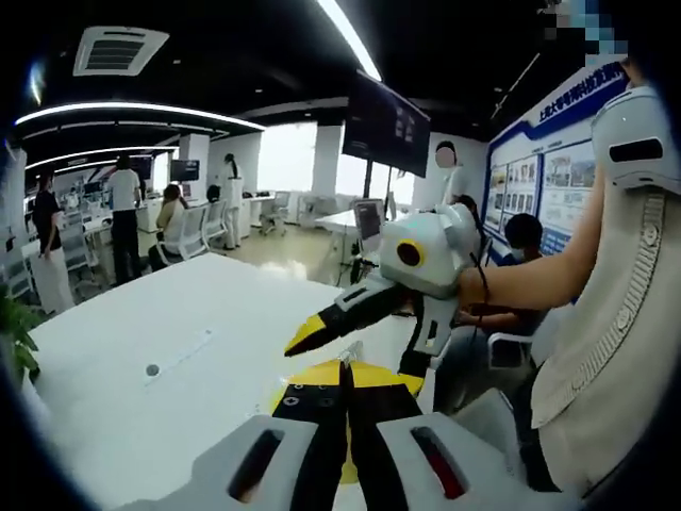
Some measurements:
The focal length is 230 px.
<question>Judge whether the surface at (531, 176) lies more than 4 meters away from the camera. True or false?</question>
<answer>false</answer>
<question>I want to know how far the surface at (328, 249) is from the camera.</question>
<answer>~4.04 meters</answer>
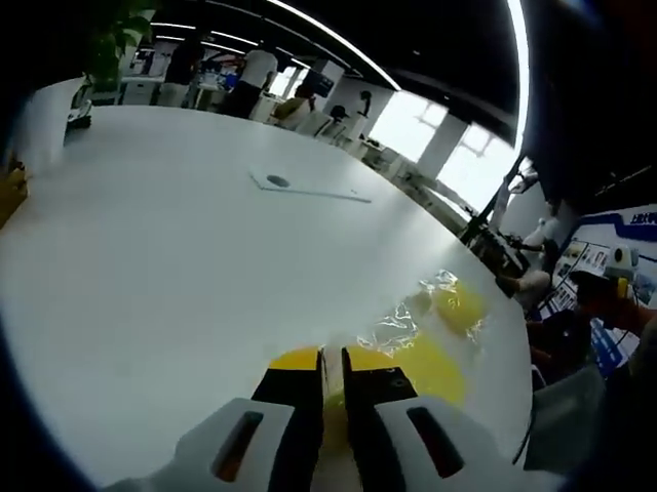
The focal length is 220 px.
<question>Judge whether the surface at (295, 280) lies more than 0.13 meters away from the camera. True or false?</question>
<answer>true</answer>
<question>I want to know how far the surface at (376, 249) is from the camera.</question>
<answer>~0.32 meters</answer>
